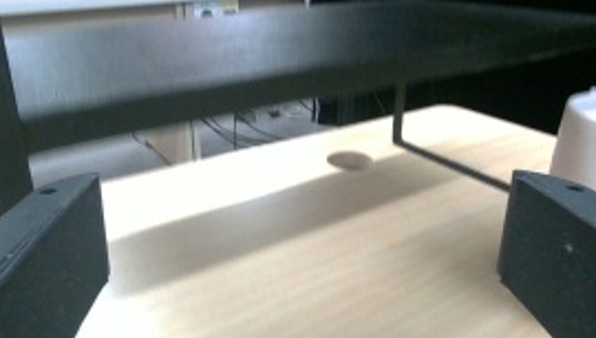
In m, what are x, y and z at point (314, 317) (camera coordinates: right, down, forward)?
(0.009, 0.087, 0.286)

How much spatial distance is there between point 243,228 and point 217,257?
0.05 m

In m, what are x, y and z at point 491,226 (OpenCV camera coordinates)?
(0.154, 0.046, 0.398)

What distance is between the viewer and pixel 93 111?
16.4 centimetres

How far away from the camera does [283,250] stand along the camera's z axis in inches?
13.92

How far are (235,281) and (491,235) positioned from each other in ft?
0.68

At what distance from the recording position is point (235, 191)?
0.44 metres

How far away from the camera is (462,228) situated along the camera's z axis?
39.5 cm

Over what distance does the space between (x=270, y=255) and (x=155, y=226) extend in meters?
0.10

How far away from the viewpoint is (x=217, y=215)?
15.70 inches

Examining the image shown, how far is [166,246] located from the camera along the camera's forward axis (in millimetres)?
351

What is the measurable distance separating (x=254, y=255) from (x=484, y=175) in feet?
0.85

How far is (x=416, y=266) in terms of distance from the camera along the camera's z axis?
0.34 metres

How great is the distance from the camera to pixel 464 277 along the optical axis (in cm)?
33.2

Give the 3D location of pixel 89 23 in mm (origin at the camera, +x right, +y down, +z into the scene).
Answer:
(-600, -418, 1319)

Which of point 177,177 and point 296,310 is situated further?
point 177,177

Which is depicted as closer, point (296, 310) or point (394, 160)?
point (296, 310)

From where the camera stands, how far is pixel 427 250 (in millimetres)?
363

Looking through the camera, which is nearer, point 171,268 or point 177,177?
point 171,268

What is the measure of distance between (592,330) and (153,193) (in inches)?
15.59

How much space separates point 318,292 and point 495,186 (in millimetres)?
243
